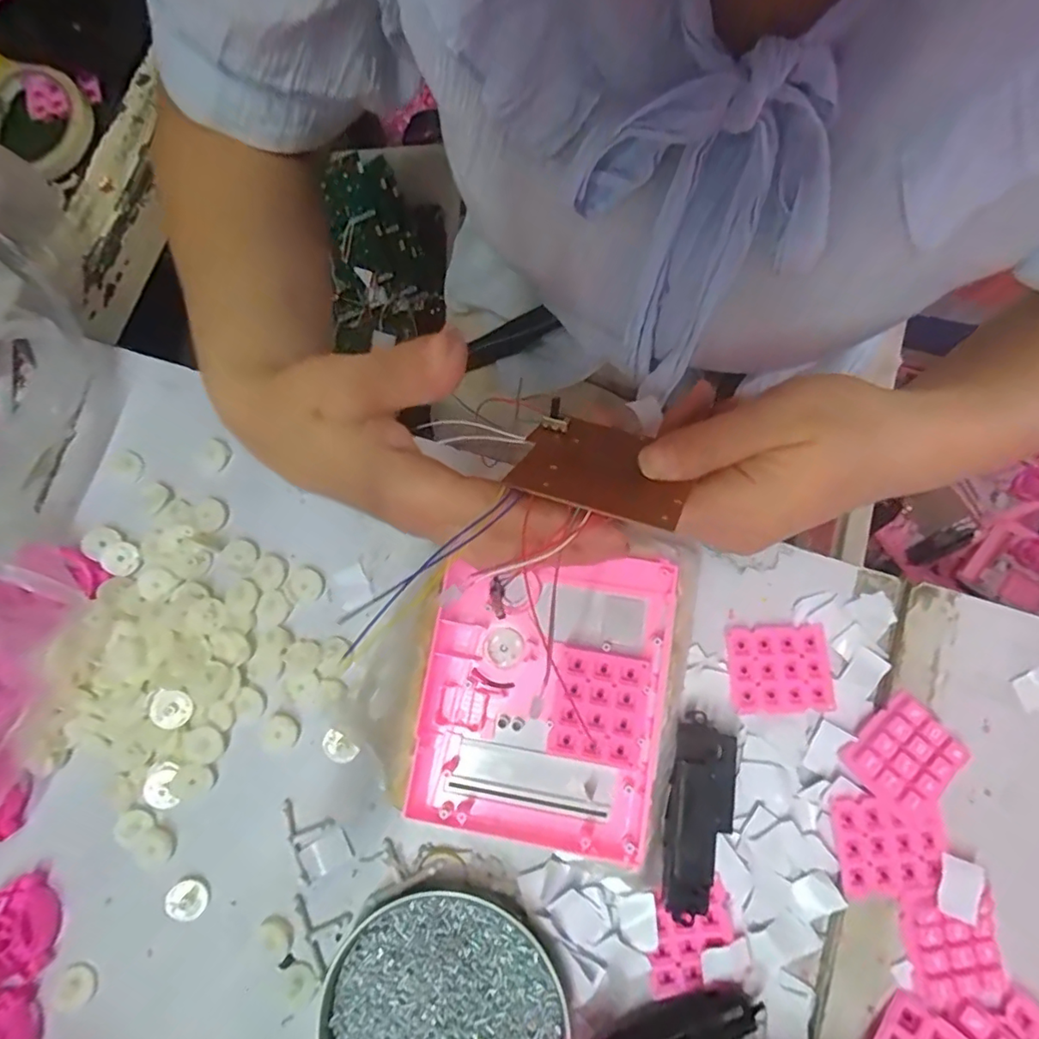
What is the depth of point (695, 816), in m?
0.301
